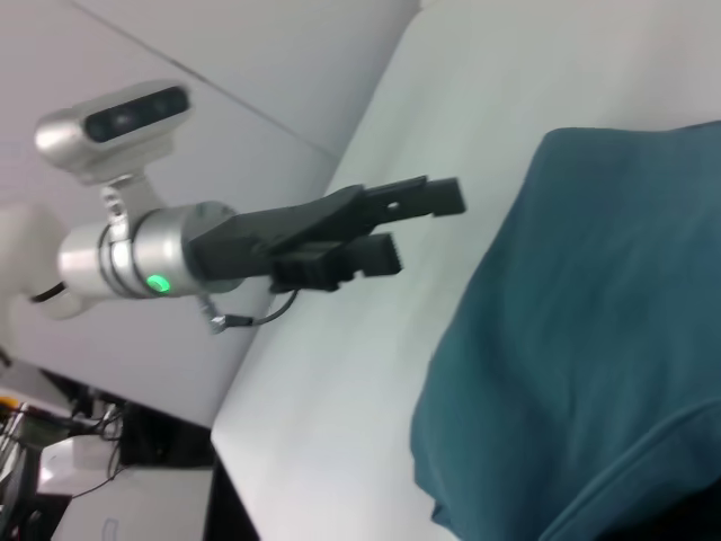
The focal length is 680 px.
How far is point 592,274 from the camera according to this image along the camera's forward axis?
1.196 ft

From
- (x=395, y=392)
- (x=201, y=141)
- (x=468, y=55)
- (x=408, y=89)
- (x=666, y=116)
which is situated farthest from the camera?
(x=201, y=141)

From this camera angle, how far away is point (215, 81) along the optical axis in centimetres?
87.4

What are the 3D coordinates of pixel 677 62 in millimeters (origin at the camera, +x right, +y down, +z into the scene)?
(175, -120, 389)

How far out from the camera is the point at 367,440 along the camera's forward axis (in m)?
0.514

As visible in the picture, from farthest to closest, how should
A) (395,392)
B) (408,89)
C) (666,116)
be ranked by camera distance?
(408,89) > (395,392) > (666,116)

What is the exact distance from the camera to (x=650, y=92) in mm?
399

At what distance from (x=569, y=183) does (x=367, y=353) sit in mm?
240

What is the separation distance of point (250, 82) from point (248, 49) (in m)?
0.041

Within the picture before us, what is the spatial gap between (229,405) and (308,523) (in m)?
0.332

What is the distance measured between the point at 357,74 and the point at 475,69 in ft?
1.119

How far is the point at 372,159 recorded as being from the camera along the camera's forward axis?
0.766 metres

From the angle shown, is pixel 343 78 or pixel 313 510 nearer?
pixel 313 510

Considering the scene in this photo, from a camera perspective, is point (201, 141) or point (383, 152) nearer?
point (383, 152)

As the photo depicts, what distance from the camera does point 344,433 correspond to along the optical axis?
0.551 m

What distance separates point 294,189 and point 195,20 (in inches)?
9.61

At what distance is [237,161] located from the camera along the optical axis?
2.976 ft

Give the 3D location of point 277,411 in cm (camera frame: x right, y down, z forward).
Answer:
(-9.1, 14.0, 69.7)

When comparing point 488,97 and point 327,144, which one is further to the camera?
point 327,144

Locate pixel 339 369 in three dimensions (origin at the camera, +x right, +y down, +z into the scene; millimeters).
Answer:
(-25, 85, 612)

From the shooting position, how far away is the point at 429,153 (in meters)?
0.633

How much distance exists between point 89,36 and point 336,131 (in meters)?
0.324

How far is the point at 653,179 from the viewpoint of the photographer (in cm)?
35.6
